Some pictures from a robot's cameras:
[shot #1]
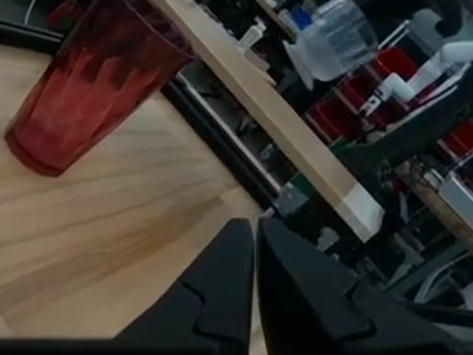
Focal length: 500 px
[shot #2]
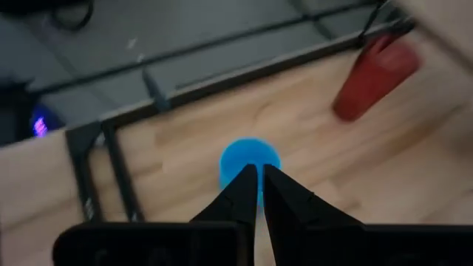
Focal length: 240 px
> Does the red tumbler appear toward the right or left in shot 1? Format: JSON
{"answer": "left"}
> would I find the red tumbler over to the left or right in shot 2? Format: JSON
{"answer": "right"}
